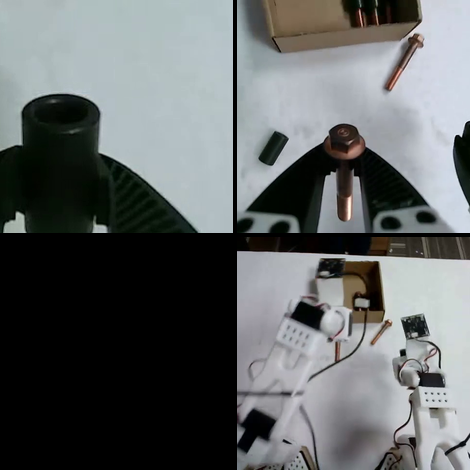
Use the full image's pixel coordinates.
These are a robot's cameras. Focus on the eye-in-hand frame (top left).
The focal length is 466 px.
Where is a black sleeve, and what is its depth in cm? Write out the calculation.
Pixel: (62, 162)
Endpoints: (23, 171), (105, 171)
Apparent span = 105 - 23 = 82 px
Actual span ~ 2.2 cm
Depth = focal length * actual span / apparent span = 466 * 2.2 / 82 = 12.5 cm
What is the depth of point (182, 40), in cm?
20.0
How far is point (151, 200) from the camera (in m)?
0.110
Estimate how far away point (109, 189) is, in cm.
11.7
